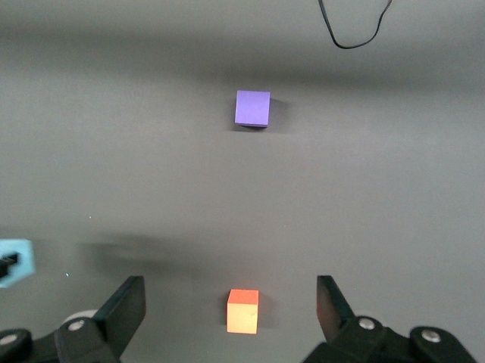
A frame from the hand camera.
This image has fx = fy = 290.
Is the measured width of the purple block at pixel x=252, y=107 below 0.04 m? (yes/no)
No
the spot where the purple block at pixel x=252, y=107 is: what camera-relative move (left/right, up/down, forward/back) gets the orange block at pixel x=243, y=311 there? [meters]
0.017 right, 0.394 up, 0.046 back
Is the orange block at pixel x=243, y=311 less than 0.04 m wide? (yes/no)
No
